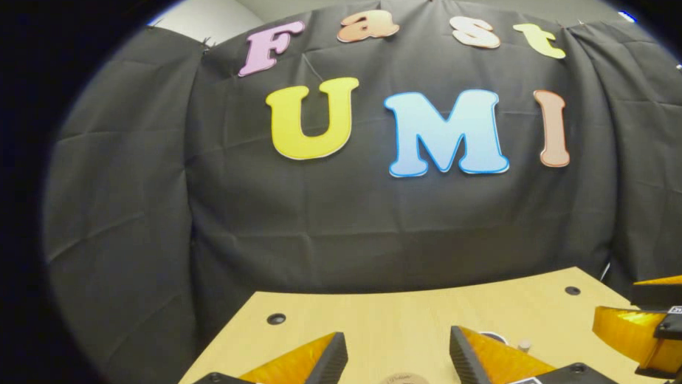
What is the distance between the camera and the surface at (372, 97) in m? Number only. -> 0.925
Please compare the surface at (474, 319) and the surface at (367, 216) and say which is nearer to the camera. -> surface at (474, 319)
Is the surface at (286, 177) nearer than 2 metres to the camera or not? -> yep
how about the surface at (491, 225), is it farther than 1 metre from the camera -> nope
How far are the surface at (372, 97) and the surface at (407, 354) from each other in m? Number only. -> 1.008
